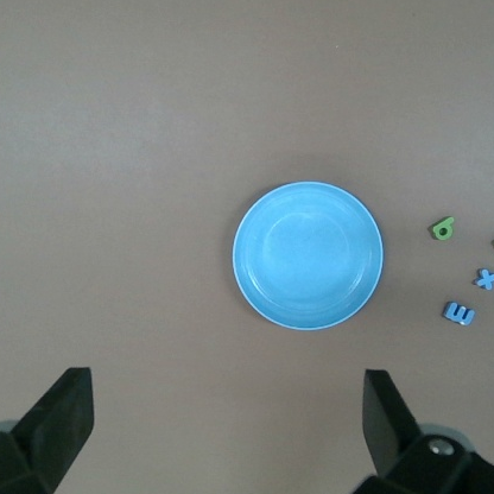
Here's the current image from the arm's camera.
<question>Does a 5 inches opening suffice to grasp the blue plate across its width? Reply YES or NO.</question>
<answer>NO</answer>
